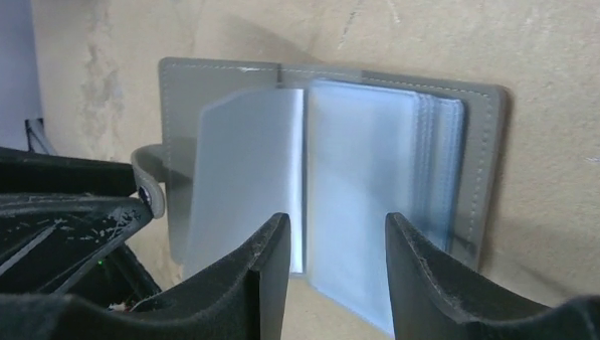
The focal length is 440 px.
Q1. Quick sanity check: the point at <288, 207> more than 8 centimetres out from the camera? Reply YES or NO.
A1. YES

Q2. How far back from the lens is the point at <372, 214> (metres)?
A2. around 0.165 metres

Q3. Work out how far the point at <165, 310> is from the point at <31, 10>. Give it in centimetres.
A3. around 59.5 centimetres

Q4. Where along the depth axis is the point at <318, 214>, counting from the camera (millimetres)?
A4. around 188 millimetres

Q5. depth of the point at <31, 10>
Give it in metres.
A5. around 0.544 metres

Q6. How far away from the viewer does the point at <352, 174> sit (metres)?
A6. around 0.169 metres

